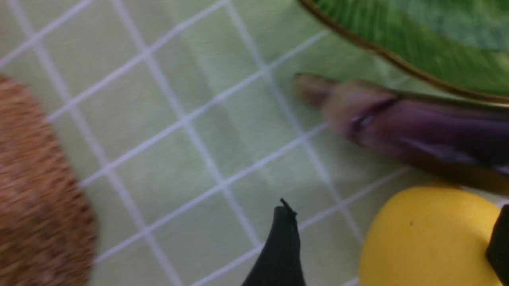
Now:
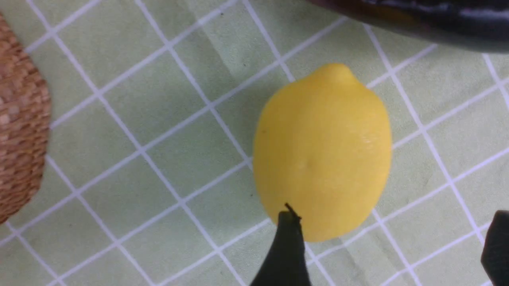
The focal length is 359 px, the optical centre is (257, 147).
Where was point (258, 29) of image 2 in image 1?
[305, 155]
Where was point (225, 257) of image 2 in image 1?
out of view
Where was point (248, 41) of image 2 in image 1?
[293, 168]
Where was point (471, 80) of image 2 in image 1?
out of view
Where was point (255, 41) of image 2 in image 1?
[301, 168]
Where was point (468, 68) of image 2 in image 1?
out of view
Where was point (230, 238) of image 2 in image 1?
out of view
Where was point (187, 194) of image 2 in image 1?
out of view
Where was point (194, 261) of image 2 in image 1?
out of view
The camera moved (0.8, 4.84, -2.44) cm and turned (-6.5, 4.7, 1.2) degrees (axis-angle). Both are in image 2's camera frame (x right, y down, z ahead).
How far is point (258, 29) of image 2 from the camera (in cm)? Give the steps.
Same point in image 1: (305, 155)
Lens distortion: small
Corrected for the turn = (305, 155) rotated by (6.5, -4.7, -1.2) degrees = (275, 114)
Disparity in y = 114 - 29 = 85 px
Pixels from centre = 114 - 147 = -33 px
Depth = (focal length * move down - pixels from centre * move ahead) / disparity = (359 * 4.84 - (-33) * (-2.44)) / 85 = (1737.56 - 80.52) / 85 = 1657.04 / 85 = 19.5 cm
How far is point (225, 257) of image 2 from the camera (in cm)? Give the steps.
Same point in image 1: out of view, so can't triangulate
Depth by eye ~ 22.4 cm
